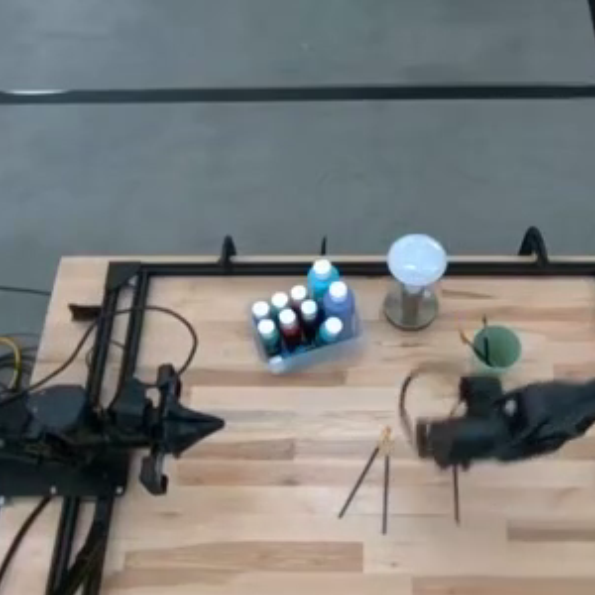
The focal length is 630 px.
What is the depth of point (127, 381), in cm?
81.7
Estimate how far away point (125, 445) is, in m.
0.848
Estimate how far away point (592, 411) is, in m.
0.693
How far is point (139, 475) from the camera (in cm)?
79.6
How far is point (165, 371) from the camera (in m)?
0.883
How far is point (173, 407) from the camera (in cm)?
85.5
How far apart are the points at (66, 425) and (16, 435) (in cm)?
12.4
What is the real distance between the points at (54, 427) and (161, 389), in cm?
15.2
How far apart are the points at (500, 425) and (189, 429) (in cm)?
40.9
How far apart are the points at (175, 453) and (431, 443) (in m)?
0.346
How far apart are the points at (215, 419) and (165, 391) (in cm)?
8.9
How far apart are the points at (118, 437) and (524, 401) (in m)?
0.528
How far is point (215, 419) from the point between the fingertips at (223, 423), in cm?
1.2
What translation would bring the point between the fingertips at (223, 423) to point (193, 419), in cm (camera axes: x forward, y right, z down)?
-0.3, -4.0, -0.6
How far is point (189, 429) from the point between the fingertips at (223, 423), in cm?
4.5
